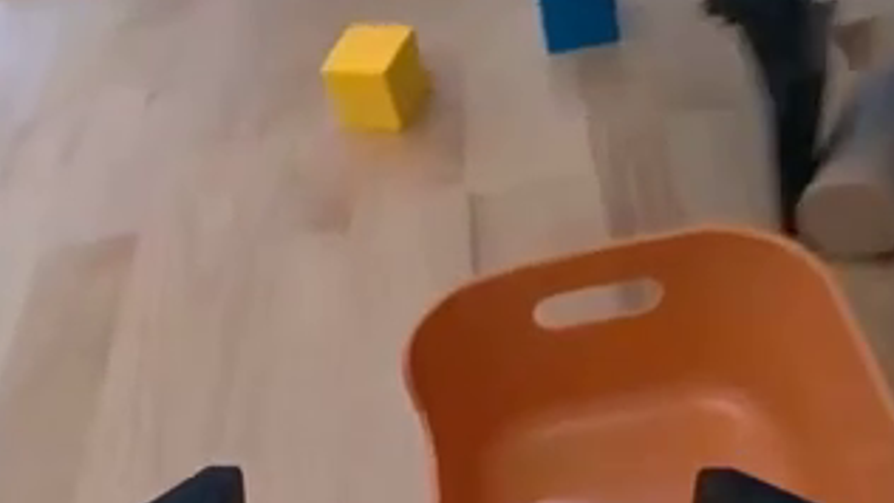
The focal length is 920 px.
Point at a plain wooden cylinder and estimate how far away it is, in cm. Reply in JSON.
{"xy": [855, 216], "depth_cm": 27.2}
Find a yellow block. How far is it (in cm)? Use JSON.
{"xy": [377, 80], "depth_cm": 36.8}
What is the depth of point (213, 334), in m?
0.342
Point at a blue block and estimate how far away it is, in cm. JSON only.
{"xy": [578, 4], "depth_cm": 36.9}
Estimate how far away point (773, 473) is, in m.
0.249
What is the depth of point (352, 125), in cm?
39.1
